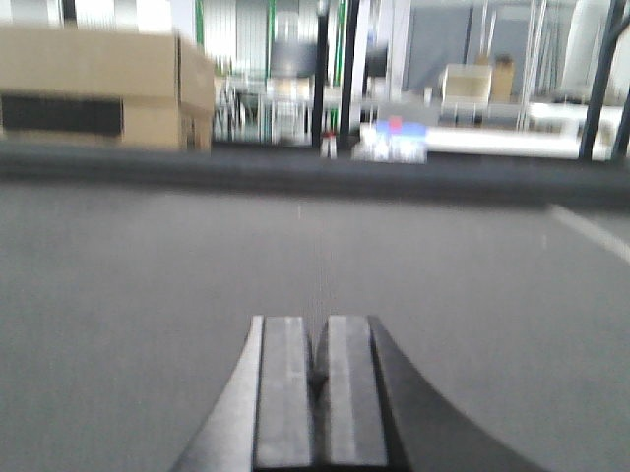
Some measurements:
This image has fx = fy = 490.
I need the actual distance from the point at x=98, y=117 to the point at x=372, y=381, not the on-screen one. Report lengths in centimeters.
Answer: 99.5 cm
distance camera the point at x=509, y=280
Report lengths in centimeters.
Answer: 61.1 cm
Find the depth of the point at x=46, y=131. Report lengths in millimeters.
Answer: 967 mm
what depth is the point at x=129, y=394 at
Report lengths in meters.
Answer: 0.374 m
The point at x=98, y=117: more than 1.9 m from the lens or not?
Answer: Nope
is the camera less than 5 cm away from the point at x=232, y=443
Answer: Nope
